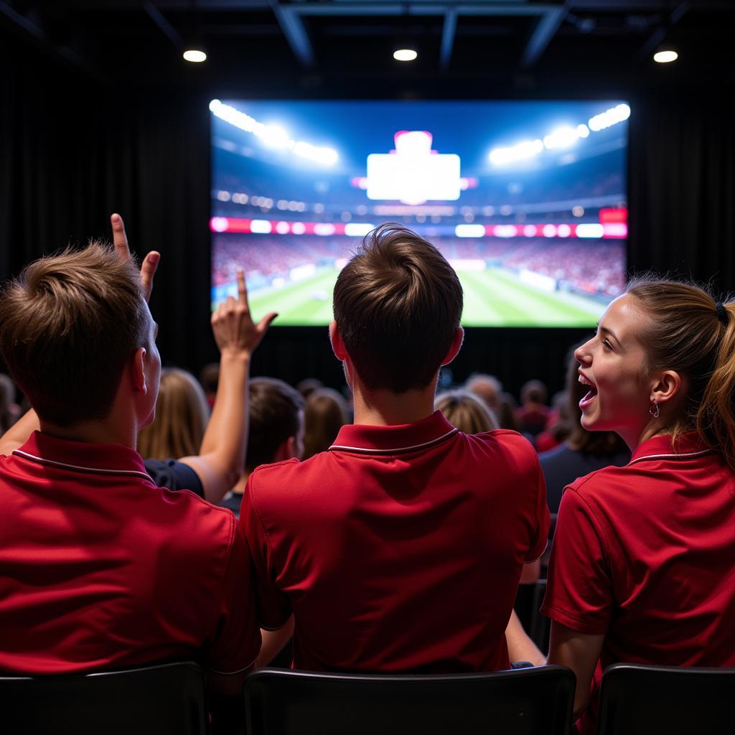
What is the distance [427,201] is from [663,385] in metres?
5.87

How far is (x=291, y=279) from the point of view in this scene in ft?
23.8

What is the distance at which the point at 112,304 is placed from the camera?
1.04 m

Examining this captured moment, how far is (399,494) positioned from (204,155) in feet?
22.0

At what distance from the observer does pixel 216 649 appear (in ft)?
3.57

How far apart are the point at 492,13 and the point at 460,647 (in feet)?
18.2

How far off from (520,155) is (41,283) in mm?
6562

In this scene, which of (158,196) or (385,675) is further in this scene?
(158,196)

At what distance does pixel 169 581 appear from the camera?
3.31ft

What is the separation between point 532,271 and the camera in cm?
717

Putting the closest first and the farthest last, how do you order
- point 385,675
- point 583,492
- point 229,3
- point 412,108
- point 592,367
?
point 385,675, point 583,492, point 592,367, point 229,3, point 412,108

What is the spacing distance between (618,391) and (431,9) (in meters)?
5.14

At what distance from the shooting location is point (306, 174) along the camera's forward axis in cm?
706

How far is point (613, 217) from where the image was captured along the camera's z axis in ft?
22.9

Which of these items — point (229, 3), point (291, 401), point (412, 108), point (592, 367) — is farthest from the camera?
point (412, 108)

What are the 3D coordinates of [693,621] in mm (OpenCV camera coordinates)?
(525, 410, 1141)

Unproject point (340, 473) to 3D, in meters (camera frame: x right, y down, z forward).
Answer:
(-0.04, 0.16, 1.06)

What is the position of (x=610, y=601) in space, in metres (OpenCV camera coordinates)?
(0.40, 0.38, 1.16)

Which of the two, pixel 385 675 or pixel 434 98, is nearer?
pixel 385 675

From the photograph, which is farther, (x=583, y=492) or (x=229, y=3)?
(x=229, y=3)

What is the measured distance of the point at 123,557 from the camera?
0.99 m

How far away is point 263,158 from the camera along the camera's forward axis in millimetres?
6926

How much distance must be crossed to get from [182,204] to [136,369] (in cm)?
654
